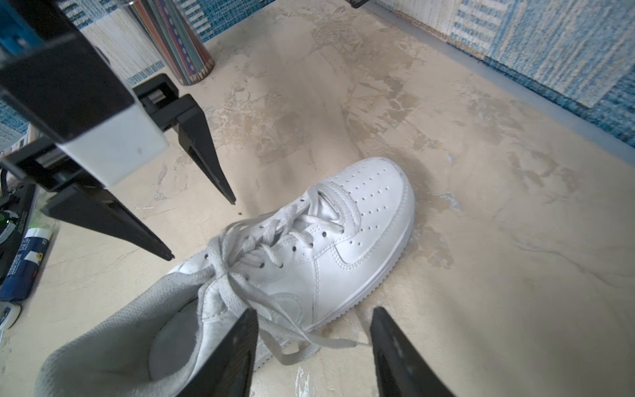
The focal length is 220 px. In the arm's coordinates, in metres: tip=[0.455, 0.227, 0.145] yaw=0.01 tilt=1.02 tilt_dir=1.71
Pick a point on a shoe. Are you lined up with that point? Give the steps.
Shoe: pixel (298, 262)
Spot straight below the gripper: (341, 330)
Error right in the picture: about -0.022 m
Error up in the picture: about 0.039 m
Picture right, in the arm's axes = (cos(yaw), sin(yaw)) = (cos(0.01), sin(0.01)) = (1.000, 0.010)
Picture up, in the arm's axes = (-sin(yaw), cos(yaw)) = (-0.010, 1.000)
Move = error right * picture right + error up * picture up = -0.022 * (1.000, 0.010) + 0.039 * (-0.010, 1.000) = (-0.022, 0.039) m
Target = tip + move = (0.455, 0.227) + (-0.022, 0.039) = (0.433, 0.266) m
Length of the move = sqrt((-0.022)^2 + 0.039^2) = 0.045 m
Lined up (within 0.02 m)? 0.045 >= 0.02, so no
